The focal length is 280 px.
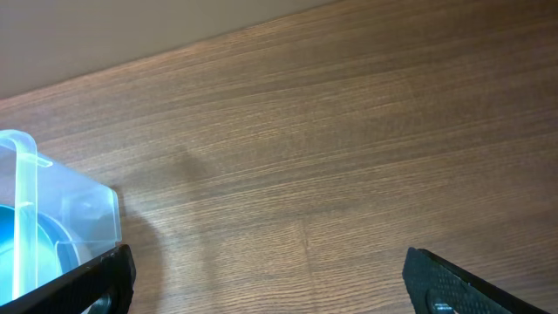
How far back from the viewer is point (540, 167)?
1.004 ft

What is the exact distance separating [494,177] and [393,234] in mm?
130

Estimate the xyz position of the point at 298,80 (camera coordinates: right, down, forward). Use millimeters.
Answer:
(30, -101, 378)

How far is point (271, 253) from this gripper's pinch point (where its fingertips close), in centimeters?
22.6

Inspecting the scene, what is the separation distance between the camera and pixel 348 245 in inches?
11.93

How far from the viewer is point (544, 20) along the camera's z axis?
1.200ft

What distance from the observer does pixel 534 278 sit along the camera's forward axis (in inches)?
10.72

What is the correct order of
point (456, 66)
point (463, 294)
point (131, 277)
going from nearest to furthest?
point (463, 294)
point (131, 277)
point (456, 66)

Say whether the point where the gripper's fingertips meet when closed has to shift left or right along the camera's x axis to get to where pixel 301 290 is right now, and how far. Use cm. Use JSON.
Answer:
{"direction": "right", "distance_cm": 2.6}

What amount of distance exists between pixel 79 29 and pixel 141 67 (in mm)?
85

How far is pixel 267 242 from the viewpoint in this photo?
1.030ft

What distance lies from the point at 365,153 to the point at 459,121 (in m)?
0.119

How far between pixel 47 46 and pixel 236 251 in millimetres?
359

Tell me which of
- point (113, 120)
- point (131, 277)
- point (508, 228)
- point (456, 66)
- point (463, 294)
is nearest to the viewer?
point (463, 294)

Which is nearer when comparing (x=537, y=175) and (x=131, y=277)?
(x=131, y=277)

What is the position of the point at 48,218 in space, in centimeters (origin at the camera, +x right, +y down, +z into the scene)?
(-19.3, 5.3, 23.7)

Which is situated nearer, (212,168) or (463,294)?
(463,294)

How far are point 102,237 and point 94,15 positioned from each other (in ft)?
0.864

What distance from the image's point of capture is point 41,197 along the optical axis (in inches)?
9.14

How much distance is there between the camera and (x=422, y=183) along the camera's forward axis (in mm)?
315

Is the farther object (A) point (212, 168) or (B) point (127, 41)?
(B) point (127, 41)

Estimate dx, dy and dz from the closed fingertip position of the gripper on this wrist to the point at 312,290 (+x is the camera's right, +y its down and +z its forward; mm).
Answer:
(38, 104, 198)

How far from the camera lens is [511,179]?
1.002ft

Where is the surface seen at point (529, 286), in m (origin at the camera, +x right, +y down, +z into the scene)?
(0.244, 0.126, 0.271)

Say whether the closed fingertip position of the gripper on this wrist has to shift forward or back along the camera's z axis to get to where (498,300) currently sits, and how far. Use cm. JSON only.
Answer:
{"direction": "back", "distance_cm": 3.5}

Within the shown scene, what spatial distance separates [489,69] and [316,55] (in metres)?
0.219

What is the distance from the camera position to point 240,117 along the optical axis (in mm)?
370
